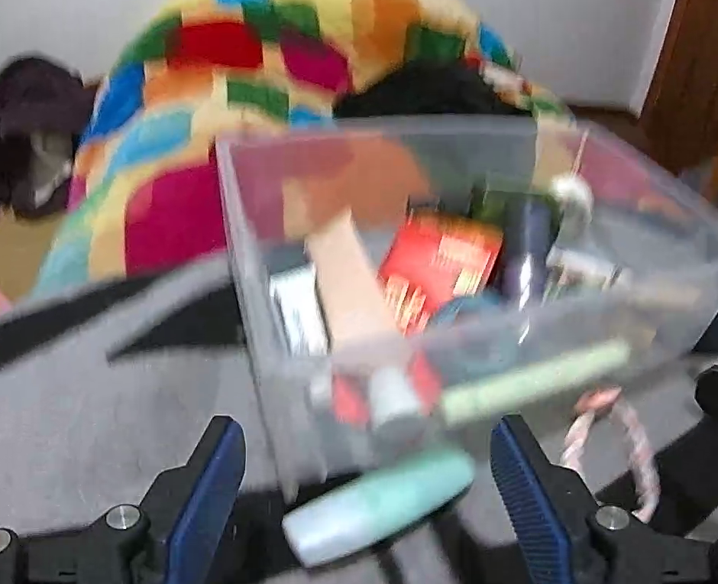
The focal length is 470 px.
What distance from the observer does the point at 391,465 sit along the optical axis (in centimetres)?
16.1

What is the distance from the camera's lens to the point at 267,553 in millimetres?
143

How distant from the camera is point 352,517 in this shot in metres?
0.141

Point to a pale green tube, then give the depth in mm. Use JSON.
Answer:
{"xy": [538, 383], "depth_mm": 171}

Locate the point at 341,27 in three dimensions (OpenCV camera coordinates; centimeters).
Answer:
(-3.5, -48.1, 76.1)

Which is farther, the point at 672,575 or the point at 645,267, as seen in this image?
the point at 645,267

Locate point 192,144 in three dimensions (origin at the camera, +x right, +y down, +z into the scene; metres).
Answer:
(-0.197, -0.175, 0.513)

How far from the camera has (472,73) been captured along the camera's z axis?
77.5cm

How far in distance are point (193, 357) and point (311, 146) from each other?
0.125 meters

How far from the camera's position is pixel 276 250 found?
0.276m

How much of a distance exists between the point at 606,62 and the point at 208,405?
2.495m

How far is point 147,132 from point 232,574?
0.574m

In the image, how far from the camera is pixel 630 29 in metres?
1.793

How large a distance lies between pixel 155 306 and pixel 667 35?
257.2 centimetres

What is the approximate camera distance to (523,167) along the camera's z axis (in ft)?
0.976

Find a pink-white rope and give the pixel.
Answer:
(622,446)

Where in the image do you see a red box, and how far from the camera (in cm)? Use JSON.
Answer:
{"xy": [438, 263], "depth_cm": 23.7}

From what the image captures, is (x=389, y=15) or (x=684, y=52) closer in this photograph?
(x=389, y=15)

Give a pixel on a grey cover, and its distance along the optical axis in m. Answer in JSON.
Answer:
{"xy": [125, 423], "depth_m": 0.172}

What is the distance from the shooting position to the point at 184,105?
0.587 m

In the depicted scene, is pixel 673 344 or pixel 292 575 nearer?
pixel 292 575

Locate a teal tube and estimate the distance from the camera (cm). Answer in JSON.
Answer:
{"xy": [381, 504], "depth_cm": 14.6}

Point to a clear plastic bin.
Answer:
[637,209]
